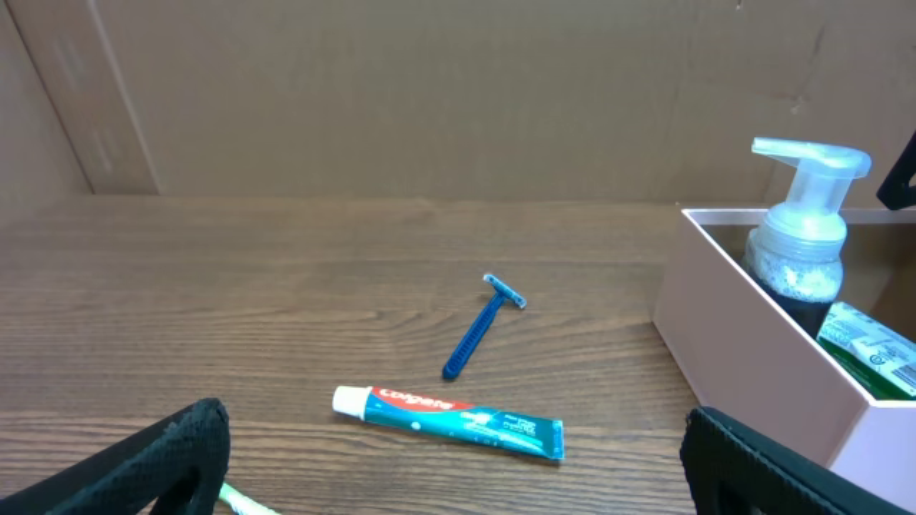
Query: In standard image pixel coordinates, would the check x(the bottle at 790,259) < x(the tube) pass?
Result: no
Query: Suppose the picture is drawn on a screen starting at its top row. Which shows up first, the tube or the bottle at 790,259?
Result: the bottle
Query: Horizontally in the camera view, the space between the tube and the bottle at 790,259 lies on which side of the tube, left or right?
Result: right
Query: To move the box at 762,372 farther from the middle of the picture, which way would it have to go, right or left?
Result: right
